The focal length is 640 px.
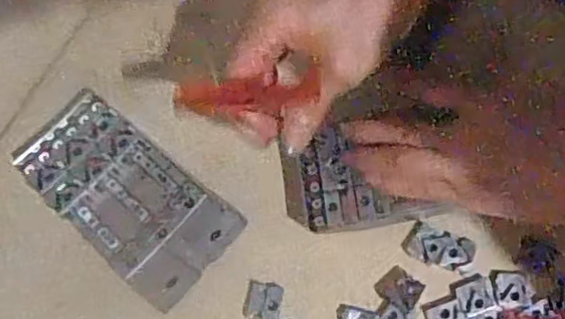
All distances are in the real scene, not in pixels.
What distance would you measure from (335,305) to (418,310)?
61 mm

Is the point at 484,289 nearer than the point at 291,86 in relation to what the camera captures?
No

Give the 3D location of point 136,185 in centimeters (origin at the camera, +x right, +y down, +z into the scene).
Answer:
(-9.9, 1.8, 45.0)

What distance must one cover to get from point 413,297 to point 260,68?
0.706 ft

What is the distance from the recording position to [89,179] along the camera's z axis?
1.500 feet

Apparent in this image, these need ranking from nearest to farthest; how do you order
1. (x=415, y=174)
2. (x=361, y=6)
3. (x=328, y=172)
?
(x=361, y=6) < (x=415, y=174) < (x=328, y=172)

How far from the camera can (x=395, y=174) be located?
16.59 inches

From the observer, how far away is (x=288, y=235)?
19.07 inches

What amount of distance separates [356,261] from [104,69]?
0.248 meters

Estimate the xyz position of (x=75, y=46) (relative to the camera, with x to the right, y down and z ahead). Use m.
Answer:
(-0.163, -0.090, 0.525)

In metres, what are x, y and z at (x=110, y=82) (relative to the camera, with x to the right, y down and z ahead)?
(-0.135, -0.061, 0.518)

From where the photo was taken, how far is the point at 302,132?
0.388 meters

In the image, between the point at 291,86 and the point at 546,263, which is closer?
the point at 291,86

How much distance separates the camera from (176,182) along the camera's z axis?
1.465ft

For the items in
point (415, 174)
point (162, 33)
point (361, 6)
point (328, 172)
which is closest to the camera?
point (361, 6)

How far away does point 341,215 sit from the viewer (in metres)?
0.450

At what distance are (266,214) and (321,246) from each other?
0.154ft

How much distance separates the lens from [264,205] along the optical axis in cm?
48.9

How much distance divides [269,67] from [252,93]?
0.70 inches

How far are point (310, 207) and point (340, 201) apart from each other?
0.026 meters

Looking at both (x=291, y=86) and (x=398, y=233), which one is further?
(x=398, y=233)

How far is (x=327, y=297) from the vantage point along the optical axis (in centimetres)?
47.2

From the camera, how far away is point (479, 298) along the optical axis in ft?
1.515
